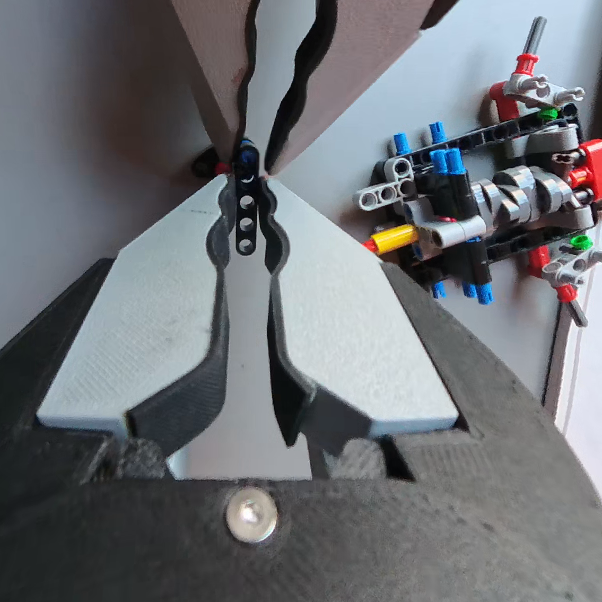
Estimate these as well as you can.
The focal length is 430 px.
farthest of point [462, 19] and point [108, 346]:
point [462, 19]
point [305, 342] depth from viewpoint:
0.080 metres
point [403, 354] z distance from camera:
0.080 metres
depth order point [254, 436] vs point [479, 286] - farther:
point [254, 436]
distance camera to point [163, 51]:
0.140 metres
